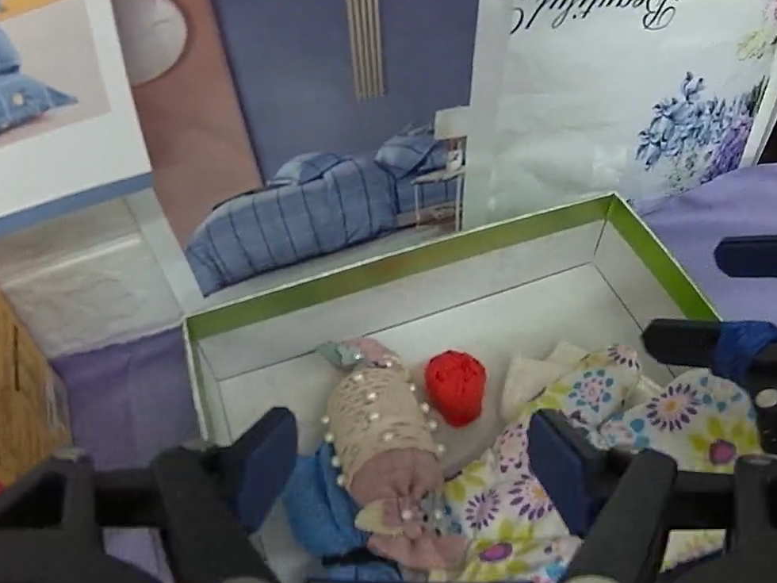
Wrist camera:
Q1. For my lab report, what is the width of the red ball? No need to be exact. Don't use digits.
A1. Thirty-four millimetres.

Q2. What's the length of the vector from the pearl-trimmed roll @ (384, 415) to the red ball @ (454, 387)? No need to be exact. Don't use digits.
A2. Fifty-one millimetres.

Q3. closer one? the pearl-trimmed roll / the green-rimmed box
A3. The pearl-trimmed roll.

